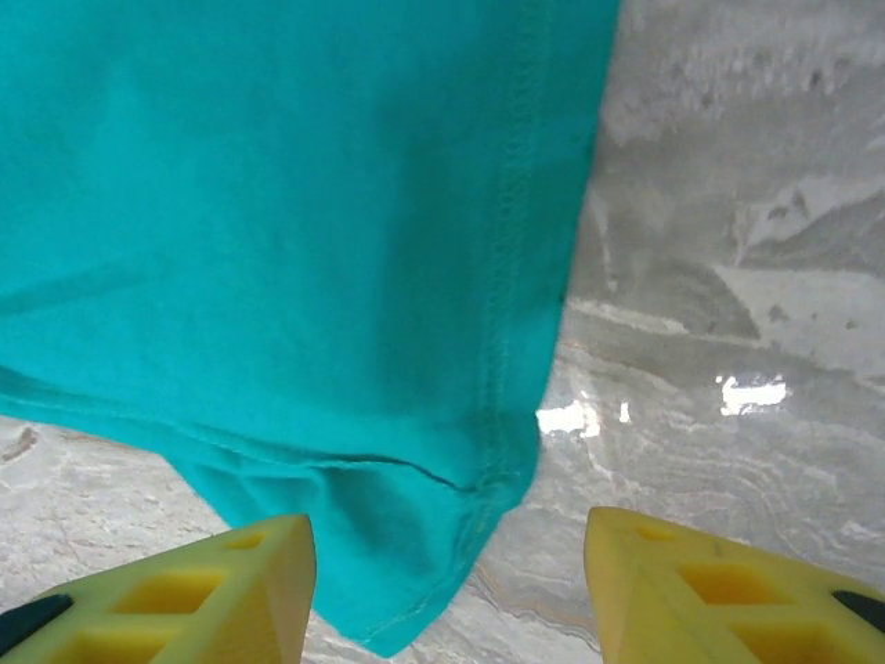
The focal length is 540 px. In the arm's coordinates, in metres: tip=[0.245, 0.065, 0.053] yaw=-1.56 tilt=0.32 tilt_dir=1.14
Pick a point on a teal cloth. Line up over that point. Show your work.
Teal cloth: pixel (286, 222)
Spot straight below the gripper: (495, 431)
Error right in the image ≈ -0.048 m
Error up in the image ≈ 0.050 m
Image right, in the arm's axes = (cos(yaw), sin(yaw)) = (cos(-1.56), sin(-1.56)) = (0.011, -1.000)
Image up, in the arm's axes = (-sin(yaw), cos(yaw)) = (1.000, 0.011)
Move = error right · image right + error up · image up = -0.048 · (0.011, -1.000) + 0.050 · (1.000, 0.011) = (0.049, 0.049) m
Target = tip + move = (0.245, 0.065) + (0.049, 0.049) = (0.294, 0.114) m
Length of the move = √(0.049² + 0.049²) = 0.069 m
Lined up already (within 0.02 m)? 0.069 ≥ 0.02, so no
